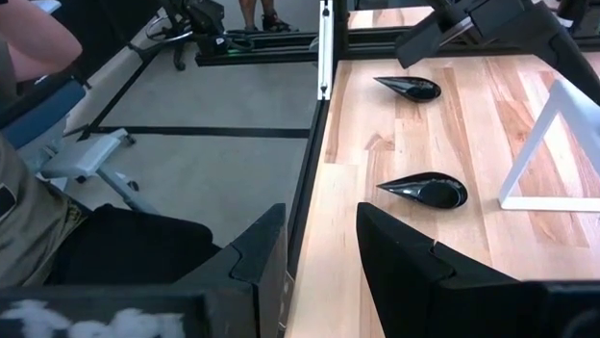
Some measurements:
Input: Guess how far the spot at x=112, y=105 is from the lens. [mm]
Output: 2055 mm
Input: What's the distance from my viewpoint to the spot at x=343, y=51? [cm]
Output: 53.5 cm
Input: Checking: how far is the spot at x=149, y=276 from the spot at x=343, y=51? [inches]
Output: 19.9 in
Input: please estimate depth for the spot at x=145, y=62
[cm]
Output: 235.0 cm
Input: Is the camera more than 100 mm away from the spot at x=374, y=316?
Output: yes
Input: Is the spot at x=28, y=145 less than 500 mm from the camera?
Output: no
